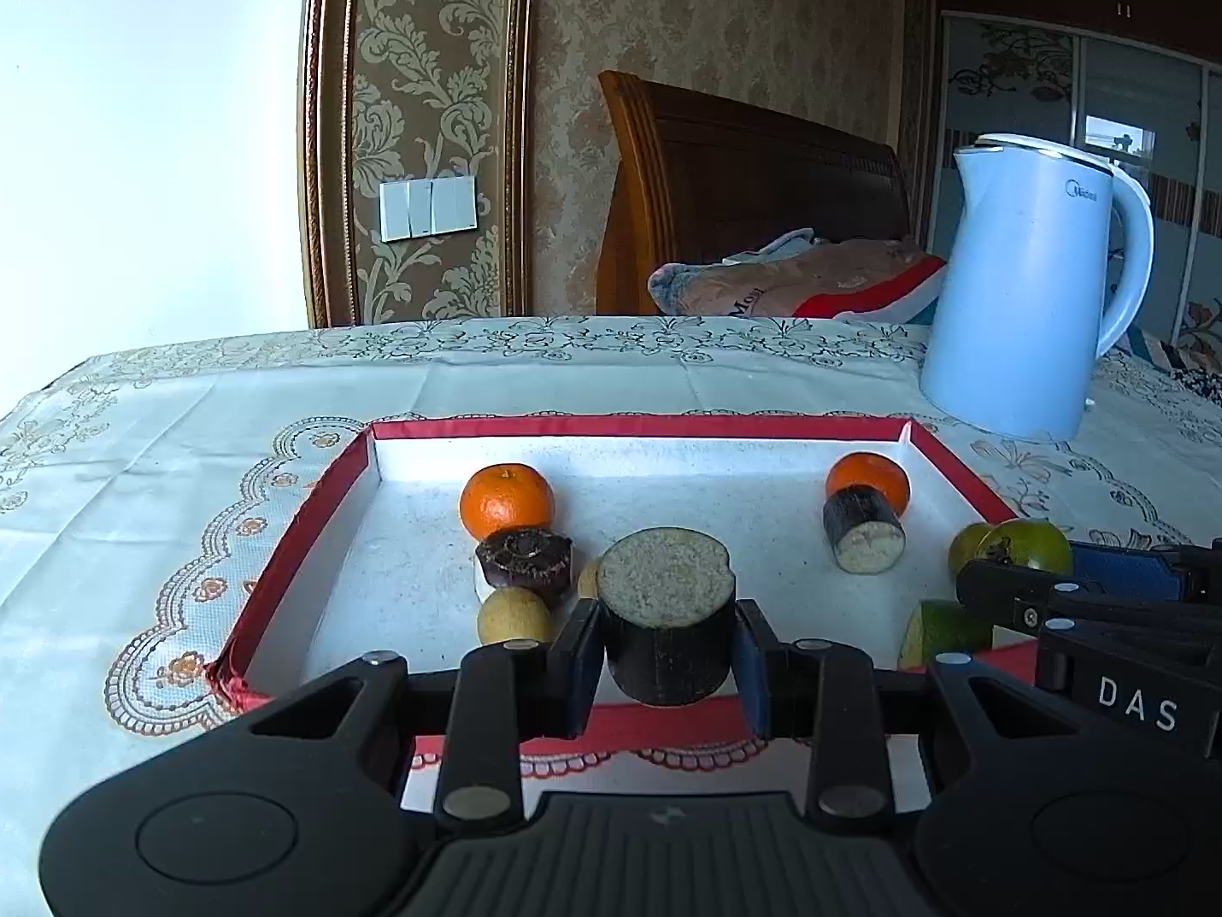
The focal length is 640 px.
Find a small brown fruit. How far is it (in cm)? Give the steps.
Position in the image: (513, 616)
Edge pixels: (477, 616), (553, 614)
Size in the image = sqrt((553 - 477)^2 + (616 - 614)^2) = 76 px
Real size: about 2.7 cm
Distance = focal length * real size / size in the image = 640 * 2.7 / 76 = 22.7 cm
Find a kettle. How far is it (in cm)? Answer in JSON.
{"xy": [1027, 286], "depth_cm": 41.2}
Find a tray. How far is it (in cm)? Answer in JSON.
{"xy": [306, 542], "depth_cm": 24.0}
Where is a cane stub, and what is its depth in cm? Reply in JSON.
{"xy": [863, 531], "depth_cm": 26.5}
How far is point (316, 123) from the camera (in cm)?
68.2
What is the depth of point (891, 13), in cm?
216.4
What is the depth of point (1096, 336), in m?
0.429
